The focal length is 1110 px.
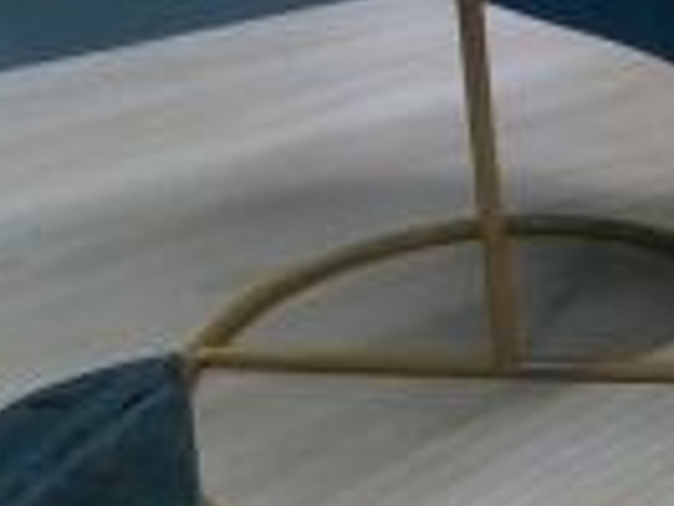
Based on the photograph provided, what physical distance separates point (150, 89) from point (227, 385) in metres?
0.25

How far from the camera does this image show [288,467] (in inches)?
9.89

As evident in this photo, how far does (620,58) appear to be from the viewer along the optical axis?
18.69 inches

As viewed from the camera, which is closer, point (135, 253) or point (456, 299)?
point (456, 299)

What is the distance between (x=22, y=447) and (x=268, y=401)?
0.643 ft

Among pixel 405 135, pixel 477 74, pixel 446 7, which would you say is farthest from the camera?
pixel 446 7

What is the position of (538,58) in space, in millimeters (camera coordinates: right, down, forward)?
(87, -85, 486)

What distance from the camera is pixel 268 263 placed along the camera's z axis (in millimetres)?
345

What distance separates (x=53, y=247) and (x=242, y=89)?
144 millimetres

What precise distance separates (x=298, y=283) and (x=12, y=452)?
24.3 cm

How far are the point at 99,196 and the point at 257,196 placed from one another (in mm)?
54

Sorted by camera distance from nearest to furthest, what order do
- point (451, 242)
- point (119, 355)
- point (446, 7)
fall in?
point (119, 355)
point (451, 242)
point (446, 7)

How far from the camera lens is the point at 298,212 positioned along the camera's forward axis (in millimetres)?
375

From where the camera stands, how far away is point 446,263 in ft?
1.08

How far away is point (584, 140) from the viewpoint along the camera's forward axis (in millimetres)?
399

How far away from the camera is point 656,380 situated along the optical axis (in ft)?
0.84

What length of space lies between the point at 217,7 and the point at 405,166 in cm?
156.8

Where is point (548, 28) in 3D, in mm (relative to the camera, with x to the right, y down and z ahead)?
(99, -105, 524)

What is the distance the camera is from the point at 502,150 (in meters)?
0.40

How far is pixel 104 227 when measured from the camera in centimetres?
38.2

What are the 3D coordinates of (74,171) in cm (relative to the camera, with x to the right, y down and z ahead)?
(-8.8, -2.7, 43.1)

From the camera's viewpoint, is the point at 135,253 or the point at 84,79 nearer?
the point at 135,253

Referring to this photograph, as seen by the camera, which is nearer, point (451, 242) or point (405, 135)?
point (451, 242)
